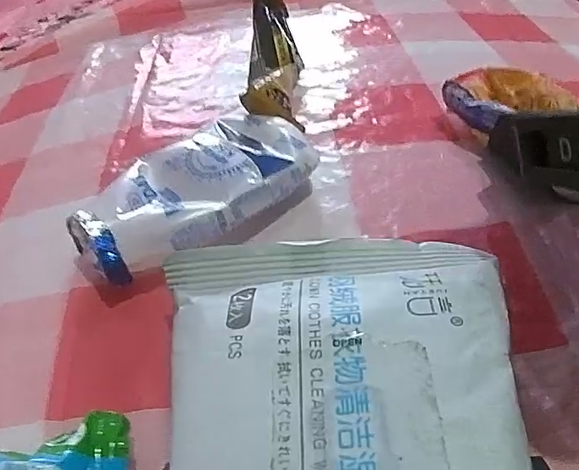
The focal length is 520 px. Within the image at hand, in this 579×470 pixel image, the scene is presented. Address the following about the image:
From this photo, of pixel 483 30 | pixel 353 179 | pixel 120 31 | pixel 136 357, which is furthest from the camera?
pixel 120 31

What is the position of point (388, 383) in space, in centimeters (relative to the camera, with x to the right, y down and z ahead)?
(2.1, 3.1, 10.4)

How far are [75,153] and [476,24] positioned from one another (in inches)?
10.76

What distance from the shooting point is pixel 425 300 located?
0.122 m

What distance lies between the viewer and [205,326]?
125mm

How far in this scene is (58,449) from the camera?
0.115 meters

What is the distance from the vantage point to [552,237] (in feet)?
0.580

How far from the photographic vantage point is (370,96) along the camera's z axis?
0.262 m

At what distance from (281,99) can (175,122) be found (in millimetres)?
65

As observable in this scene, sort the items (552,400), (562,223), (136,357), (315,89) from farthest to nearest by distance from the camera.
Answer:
(315,89) > (562,223) > (136,357) > (552,400)

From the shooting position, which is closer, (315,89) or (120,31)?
(315,89)

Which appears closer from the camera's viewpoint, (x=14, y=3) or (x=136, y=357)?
(x=136, y=357)

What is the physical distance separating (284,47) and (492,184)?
0.147 meters

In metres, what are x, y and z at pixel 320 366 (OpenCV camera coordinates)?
(0.007, 0.028, 0.109)

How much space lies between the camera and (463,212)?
0.191 m

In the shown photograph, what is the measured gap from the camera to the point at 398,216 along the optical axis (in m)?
0.193

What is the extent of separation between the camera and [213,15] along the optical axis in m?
0.390

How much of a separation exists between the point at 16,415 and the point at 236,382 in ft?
0.308

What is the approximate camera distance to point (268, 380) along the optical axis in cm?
10.9

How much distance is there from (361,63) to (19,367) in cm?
23.7

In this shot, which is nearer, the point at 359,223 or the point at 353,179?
the point at 359,223

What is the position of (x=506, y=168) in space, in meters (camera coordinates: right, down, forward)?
(0.091, -0.031, 0.208)

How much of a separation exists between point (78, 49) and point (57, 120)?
129 mm
